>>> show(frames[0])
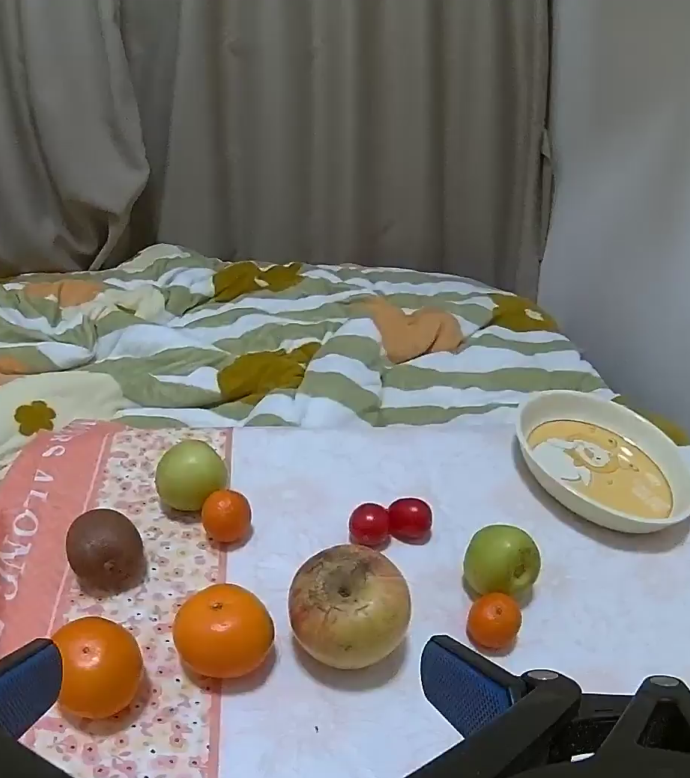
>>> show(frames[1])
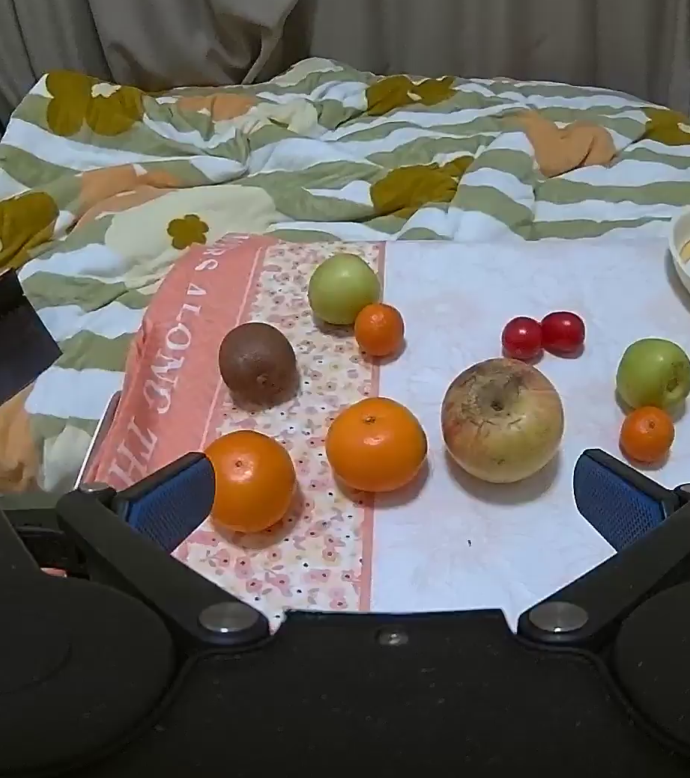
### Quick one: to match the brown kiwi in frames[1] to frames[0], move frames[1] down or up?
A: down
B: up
A

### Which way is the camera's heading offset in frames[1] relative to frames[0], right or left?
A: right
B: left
B

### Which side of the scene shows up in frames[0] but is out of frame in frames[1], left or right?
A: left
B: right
B

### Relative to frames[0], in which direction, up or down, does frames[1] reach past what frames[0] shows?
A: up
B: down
B

